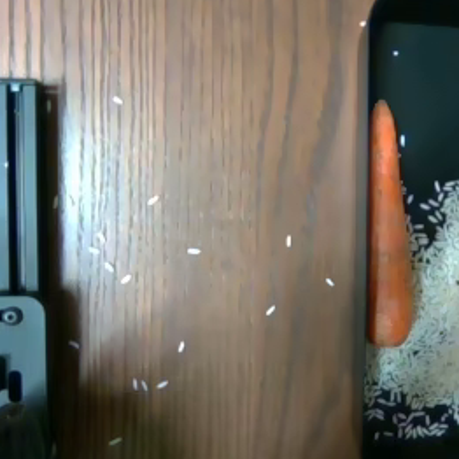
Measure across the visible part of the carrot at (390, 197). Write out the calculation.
Real size ≈ 12.7 cm
Edges: (390, 114), (390, 346)
Size in the image = 346 − 114 = 232 px
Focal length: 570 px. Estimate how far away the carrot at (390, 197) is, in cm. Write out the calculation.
Distance = focal length × real size ÷ size in the image = 570 × 12.7 ÷ 232 = 31.2 cm
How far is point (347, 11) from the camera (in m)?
0.319
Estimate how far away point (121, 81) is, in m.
0.298
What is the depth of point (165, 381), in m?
0.316
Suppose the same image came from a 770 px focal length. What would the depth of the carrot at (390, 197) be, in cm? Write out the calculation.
Distance = focal length × real size ÷ size in the image = 770 × 12.7 ÷ 232 = 42.2 cm
